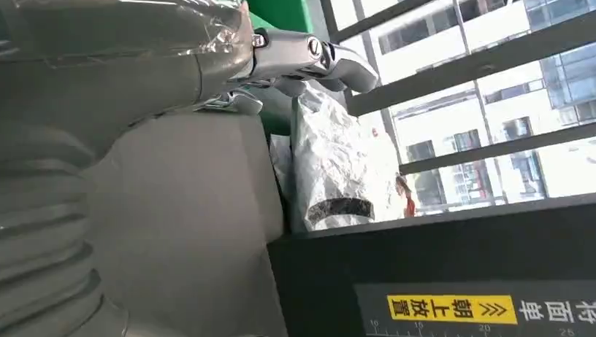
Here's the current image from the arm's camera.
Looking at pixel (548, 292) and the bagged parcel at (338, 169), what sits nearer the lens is pixel (548, 292).
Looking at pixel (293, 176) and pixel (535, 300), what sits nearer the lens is pixel (535, 300).
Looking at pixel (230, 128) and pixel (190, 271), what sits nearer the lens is pixel (190, 271).
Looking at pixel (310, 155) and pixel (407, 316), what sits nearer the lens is pixel (407, 316).
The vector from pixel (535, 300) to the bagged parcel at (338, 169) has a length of 23.9cm.
